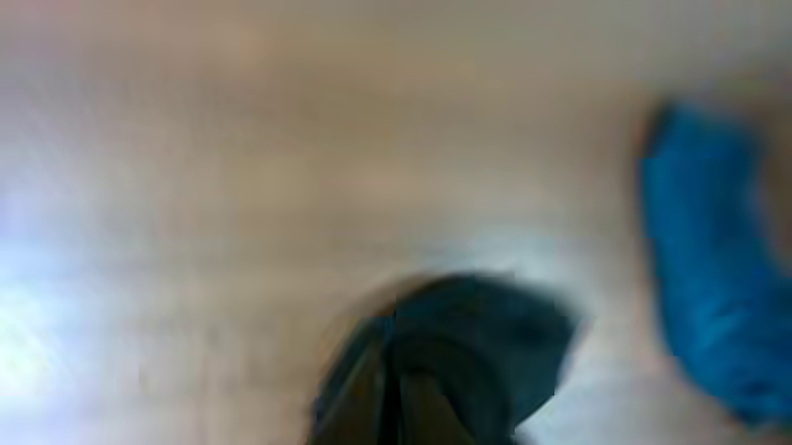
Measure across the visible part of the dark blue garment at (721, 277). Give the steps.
True span ~ 43.2 cm
Opposite edges: (693, 108), (745, 419)
Span in the image = sqrt((745 - 693)**2 + (419 - 108)**2) = 315 px
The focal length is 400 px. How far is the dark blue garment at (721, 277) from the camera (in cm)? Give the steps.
Distance from the camera = focal length * true span / span in the image = 400 * 43.2 / 315 = 54.9 cm
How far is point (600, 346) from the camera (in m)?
0.462
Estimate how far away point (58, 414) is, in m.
0.272
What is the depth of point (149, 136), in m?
0.328
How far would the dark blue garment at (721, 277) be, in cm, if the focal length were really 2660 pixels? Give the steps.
Distance from the camera = focal length * true span / span in the image = 2660 * 43.2 / 315 = 364.8 cm
